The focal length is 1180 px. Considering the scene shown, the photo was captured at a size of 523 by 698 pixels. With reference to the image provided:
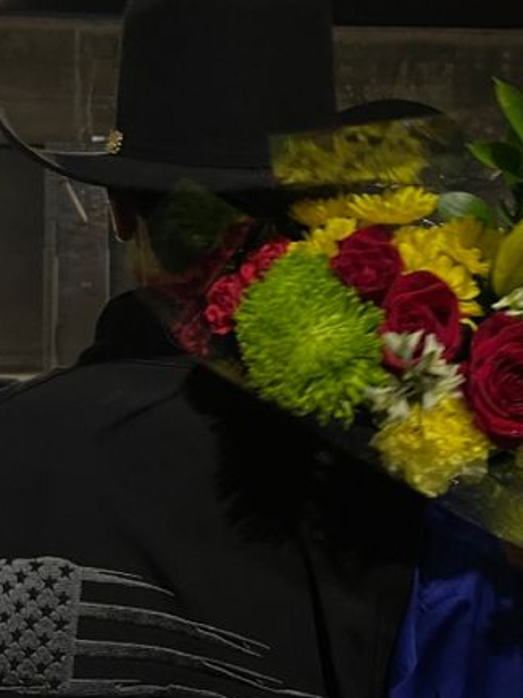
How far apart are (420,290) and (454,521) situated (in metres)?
0.21

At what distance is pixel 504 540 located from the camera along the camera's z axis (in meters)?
0.87

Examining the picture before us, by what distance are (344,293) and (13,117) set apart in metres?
7.29

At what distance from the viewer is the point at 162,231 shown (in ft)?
3.24

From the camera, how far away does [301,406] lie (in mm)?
788

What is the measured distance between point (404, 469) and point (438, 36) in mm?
7452

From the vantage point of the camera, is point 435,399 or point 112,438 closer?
point 435,399

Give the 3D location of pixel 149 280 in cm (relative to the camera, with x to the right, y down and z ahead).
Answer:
(-9, -6, 100)

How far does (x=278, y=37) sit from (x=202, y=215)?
294 millimetres

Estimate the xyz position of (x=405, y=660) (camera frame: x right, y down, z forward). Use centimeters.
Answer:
(11, 23, 90)

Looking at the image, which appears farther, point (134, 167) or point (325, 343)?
point (134, 167)

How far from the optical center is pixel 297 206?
3.05 feet

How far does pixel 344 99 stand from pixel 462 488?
23.7 feet

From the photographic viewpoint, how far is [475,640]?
0.88m

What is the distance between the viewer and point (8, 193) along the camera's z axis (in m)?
7.69

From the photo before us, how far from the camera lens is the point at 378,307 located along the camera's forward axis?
804 millimetres

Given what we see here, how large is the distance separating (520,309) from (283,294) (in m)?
0.16

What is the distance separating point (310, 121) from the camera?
1.12 meters

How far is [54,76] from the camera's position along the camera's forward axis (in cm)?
771

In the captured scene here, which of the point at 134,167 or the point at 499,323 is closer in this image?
the point at 499,323

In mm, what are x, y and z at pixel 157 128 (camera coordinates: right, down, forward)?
(-98, -208, 1105)
